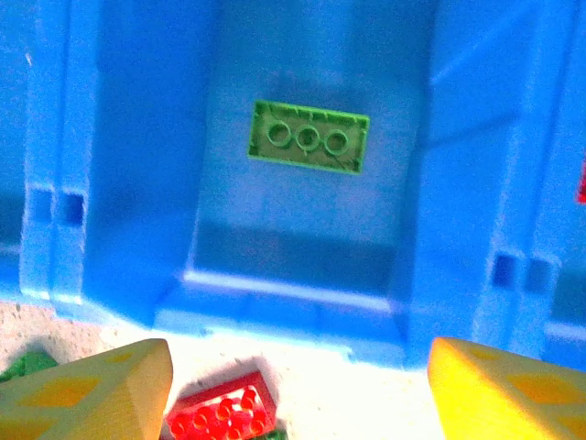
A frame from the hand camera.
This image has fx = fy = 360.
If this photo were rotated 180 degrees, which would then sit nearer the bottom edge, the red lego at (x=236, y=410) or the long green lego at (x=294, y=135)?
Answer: The long green lego
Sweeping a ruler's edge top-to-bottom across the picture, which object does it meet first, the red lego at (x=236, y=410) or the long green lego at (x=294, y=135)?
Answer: The long green lego
